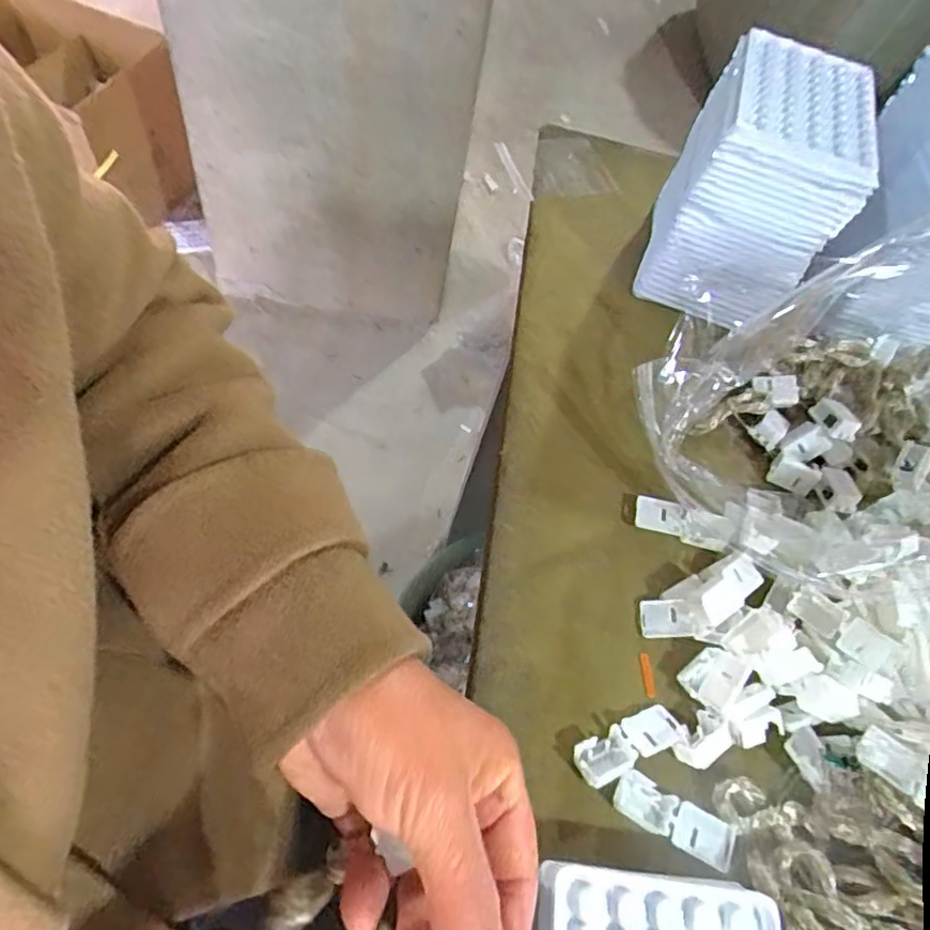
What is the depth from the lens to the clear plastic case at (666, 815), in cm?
29.4
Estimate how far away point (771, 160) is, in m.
0.391
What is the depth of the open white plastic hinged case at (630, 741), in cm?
30.7
